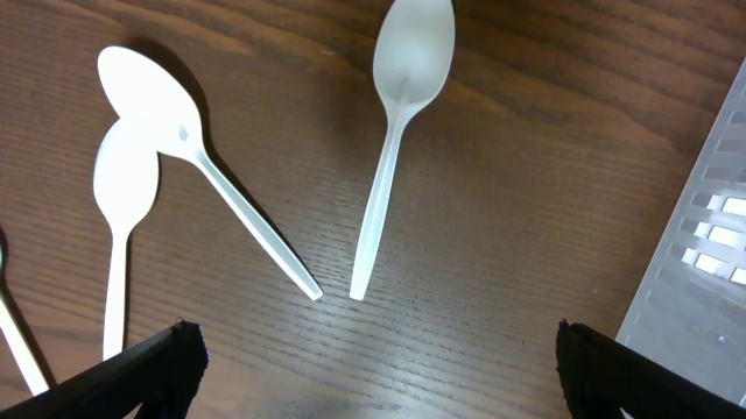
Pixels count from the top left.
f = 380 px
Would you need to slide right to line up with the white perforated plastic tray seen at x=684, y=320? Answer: Yes.
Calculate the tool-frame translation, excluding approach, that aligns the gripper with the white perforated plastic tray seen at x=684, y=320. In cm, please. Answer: Right: 15 cm, down: 5 cm.
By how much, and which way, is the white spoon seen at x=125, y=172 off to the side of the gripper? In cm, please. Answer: Left: 14 cm.
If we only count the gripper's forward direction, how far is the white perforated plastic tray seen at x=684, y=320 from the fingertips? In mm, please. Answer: 64 mm.
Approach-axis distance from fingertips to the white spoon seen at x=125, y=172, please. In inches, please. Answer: 5 in.
